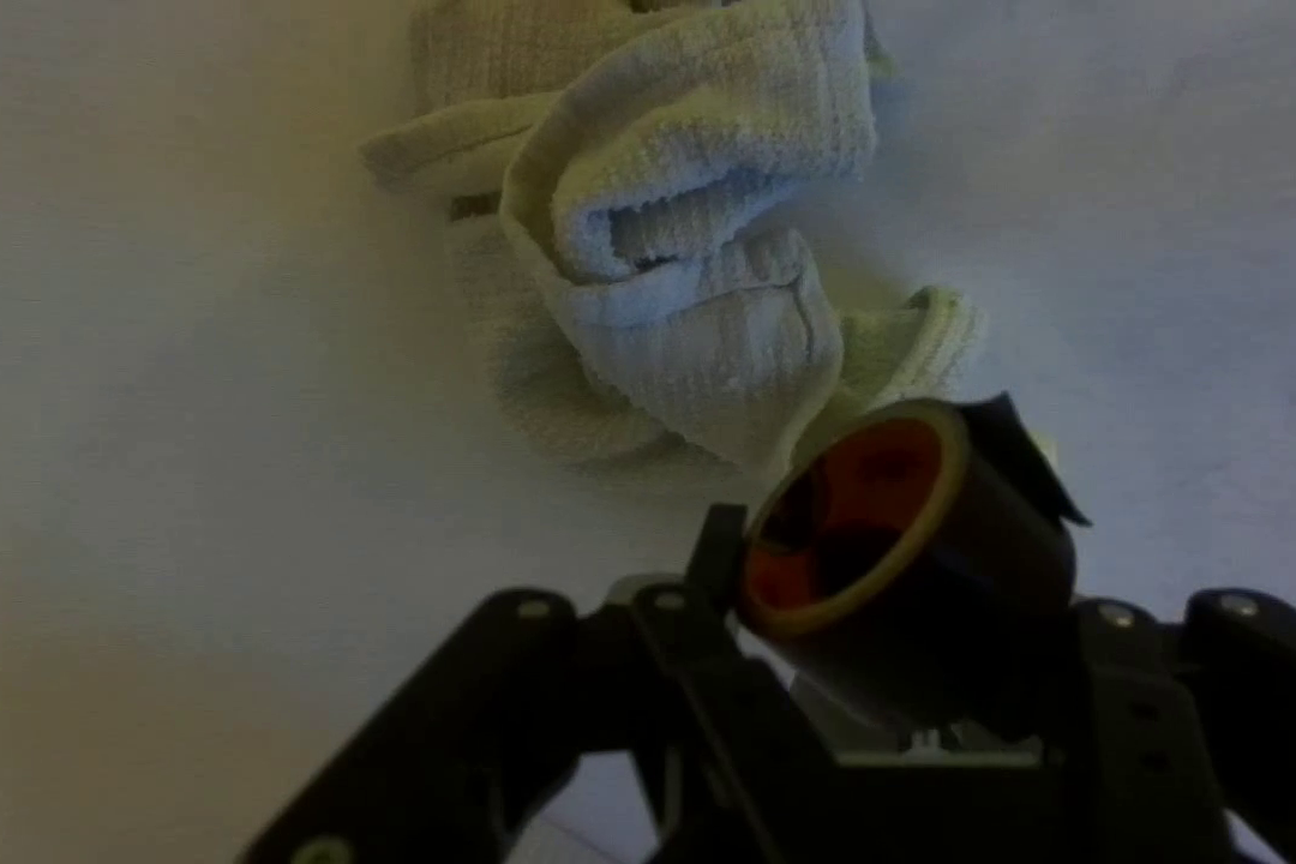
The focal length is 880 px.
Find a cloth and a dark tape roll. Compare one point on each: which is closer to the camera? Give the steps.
Cloth: at (654, 322), depth ≈ 24.4 cm
Dark tape roll: at (910, 547), depth ≈ 12.8 cm
Comparison: 12.8 < 24.4
Closer to the camera: dark tape roll
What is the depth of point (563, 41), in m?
0.266
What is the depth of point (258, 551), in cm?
35.8
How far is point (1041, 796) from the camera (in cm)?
9.0
